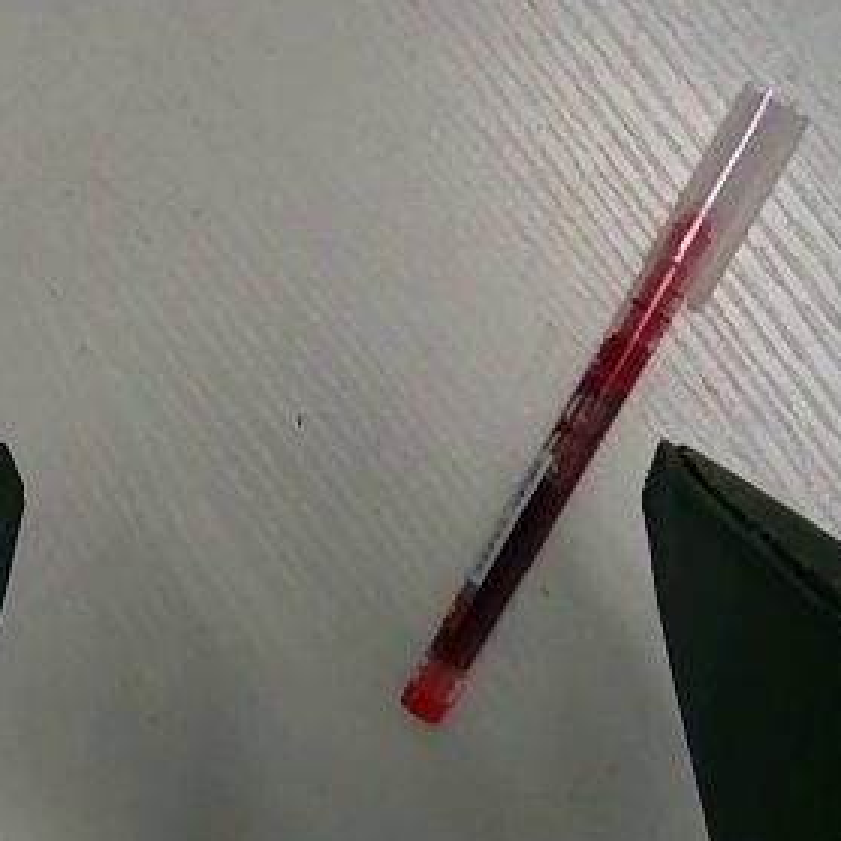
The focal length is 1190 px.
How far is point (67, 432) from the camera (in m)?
0.257
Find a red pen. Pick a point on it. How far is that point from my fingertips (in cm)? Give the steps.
Where the fingertips would meet: at (330, 475), depth ~ 14.9 cm
Red pen: at (598, 405), depth ~ 23.4 cm
Ahead = object depth - fingertip depth = 23.4 - 14.9 = 8.5 cm
Right of the fingertips ~ 4.9 cm
Down from the fingertips ~ -0.4 cm
Total distance = sqrt(ahead**2 + right**2 + down**2) = sqrt(8.5**2 + 4.9**2 + (-0.4)**2) = 9.8 cm
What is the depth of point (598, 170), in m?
0.243
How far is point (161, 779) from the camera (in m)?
0.247
